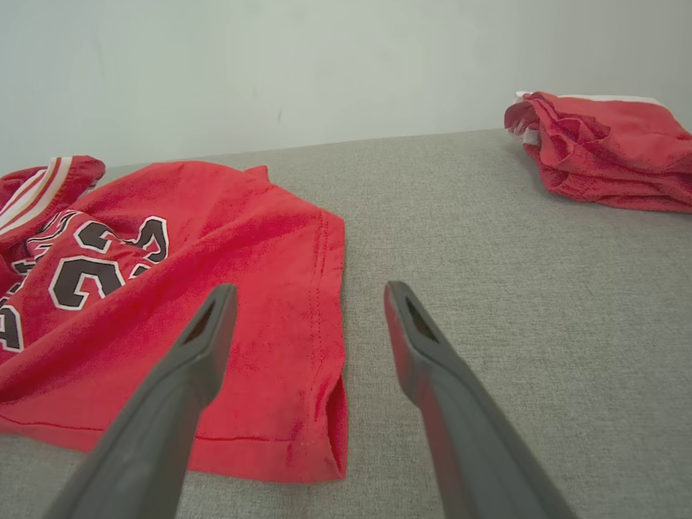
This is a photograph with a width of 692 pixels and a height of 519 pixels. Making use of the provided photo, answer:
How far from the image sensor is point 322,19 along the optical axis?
1.699 feet

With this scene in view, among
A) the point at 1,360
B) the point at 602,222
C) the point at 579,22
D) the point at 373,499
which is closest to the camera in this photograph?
the point at 373,499

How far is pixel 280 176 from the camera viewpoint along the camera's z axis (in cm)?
37.3

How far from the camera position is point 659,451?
0.524ft

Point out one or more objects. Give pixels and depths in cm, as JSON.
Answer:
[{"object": "folded garment", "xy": [632, 154], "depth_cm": 25.0}]

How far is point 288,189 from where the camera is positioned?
346 mm

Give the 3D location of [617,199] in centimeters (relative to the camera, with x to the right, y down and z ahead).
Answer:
(19.9, -4.4, 28.0)

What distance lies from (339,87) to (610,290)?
18.89 inches

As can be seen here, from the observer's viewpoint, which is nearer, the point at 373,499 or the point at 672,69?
the point at 373,499

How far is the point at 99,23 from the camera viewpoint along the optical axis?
52.3 cm

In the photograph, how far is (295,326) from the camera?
202 millimetres

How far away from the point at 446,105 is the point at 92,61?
567 mm

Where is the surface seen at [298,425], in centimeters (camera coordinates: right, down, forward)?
(-2.1, 7.5, 16.7)

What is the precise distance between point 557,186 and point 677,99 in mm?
476

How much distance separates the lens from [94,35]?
0.533 meters

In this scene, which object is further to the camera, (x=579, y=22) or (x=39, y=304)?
(x=579, y=22)

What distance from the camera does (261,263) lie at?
0.239 m

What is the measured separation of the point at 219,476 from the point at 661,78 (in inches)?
29.03
